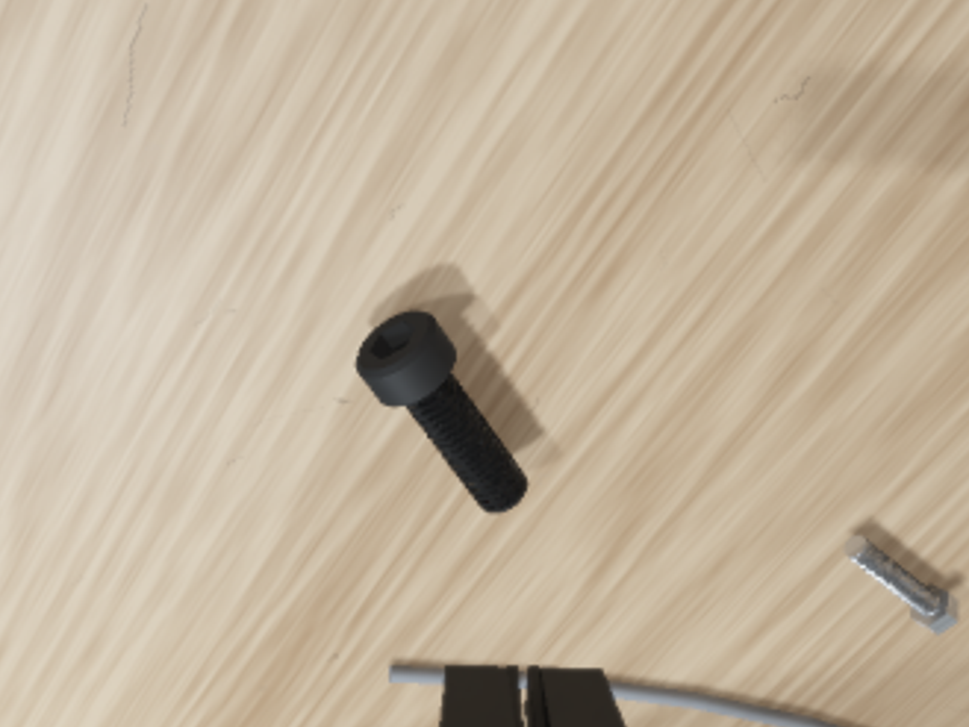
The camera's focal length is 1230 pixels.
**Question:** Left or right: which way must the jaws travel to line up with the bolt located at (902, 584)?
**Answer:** right

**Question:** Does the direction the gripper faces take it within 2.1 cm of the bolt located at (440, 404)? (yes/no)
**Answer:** no

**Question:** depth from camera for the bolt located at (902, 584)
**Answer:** 27.9 cm

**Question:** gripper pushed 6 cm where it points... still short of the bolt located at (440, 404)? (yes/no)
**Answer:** yes

